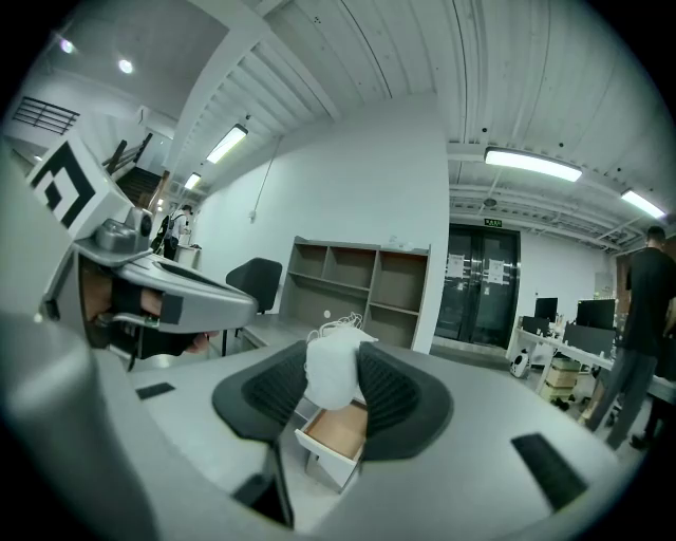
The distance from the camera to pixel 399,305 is 81.2 centimeters.
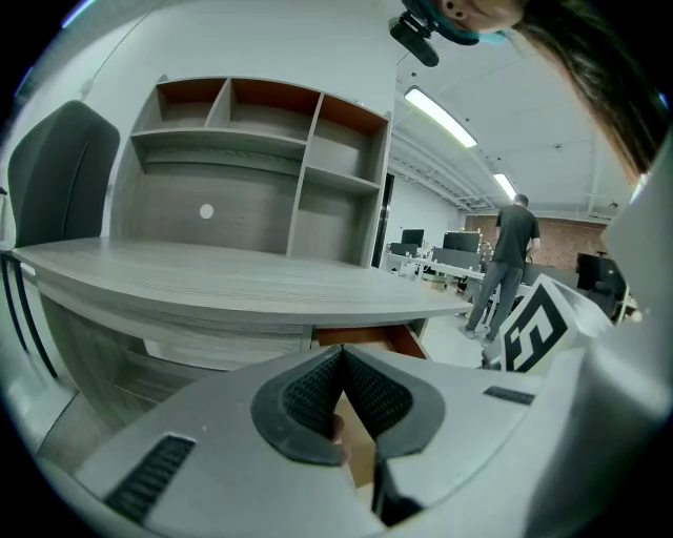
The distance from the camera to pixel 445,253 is 216.8 centimeters.
